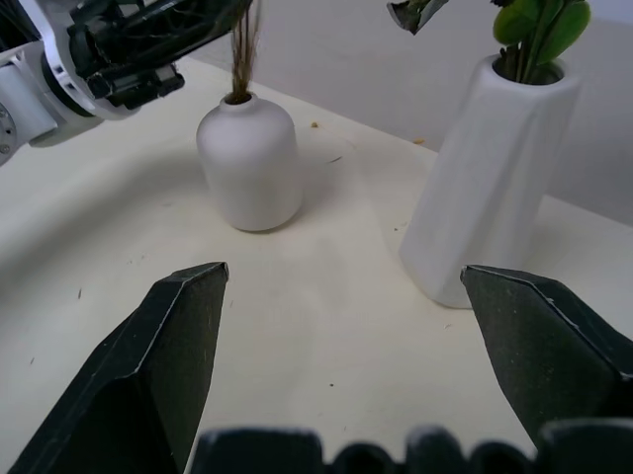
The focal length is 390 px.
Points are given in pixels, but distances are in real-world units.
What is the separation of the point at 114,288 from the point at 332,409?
0.588ft

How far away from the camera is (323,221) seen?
0.325 metres

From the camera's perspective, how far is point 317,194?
0.347m

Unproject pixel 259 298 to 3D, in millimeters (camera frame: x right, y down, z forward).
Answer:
(-36, 44, 277)

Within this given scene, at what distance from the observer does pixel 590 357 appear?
0.062 metres

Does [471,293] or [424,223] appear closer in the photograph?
[471,293]

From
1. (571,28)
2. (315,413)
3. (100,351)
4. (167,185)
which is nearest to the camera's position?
(100,351)

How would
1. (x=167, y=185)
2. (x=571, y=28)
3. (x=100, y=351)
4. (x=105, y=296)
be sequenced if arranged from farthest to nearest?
(x=167, y=185) → (x=105, y=296) → (x=571, y=28) → (x=100, y=351)

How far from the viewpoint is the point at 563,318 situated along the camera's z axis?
0.068 m

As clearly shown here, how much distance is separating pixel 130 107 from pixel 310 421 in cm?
22.6

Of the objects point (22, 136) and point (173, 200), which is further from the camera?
point (173, 200)

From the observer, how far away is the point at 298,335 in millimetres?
258

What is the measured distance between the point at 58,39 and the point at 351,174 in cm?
23.7

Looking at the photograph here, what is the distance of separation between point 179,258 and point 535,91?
25.4cm

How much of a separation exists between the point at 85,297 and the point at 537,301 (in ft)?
0.966

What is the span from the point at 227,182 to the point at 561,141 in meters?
0.201

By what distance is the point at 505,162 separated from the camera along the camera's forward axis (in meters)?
0.184

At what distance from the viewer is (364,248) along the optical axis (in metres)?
0.305

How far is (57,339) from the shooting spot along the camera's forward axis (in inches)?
10.24

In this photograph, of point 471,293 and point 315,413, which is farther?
point 315,413

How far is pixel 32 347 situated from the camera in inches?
10.11

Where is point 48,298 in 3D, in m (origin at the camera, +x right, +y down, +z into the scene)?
(-0.190, 0.045, 0.282)

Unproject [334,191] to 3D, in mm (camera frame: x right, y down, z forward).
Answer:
(22, -40, 349)
